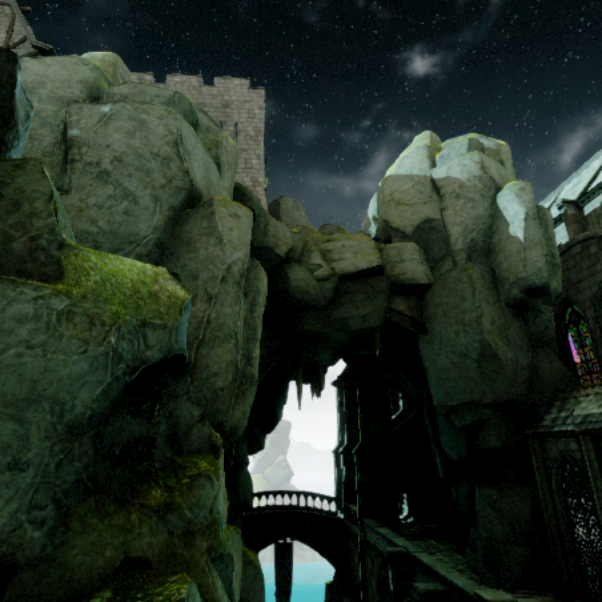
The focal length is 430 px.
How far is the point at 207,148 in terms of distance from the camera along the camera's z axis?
42.6 ft

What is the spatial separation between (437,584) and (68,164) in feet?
64.9

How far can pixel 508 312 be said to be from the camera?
2031 centimetres

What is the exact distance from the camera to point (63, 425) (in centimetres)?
471

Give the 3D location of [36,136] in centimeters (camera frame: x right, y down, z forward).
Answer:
(-673, -422, 1019)

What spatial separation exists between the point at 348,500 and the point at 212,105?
32.0 metres

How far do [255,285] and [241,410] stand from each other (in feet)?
10.6

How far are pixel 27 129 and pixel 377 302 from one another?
17015 millimetres

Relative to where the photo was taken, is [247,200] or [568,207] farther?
[568,207]

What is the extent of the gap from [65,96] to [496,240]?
19.1 m

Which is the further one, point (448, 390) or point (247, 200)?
point (448, 390)

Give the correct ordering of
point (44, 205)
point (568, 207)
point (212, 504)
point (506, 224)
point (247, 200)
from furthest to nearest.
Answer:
point (568, 207), point (506, 224), point (247, 200), point (212, 504), point (44, 205)

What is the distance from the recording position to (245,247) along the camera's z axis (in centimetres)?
997

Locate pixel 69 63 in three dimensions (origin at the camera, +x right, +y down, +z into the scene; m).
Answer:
(-6.93, -7.15, 11.79)

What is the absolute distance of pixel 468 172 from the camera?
22.1 meters

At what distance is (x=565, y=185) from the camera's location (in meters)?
33.8

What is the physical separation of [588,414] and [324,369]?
11.7 m

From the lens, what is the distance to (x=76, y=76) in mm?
11558

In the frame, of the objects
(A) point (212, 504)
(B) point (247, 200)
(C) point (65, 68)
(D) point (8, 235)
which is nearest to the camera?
(D) point (8, 235)

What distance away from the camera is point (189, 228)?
10038mm

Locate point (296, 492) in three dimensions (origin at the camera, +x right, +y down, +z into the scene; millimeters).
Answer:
(-518, 16843, 40493)

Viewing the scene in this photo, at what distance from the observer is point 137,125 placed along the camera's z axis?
1006cm
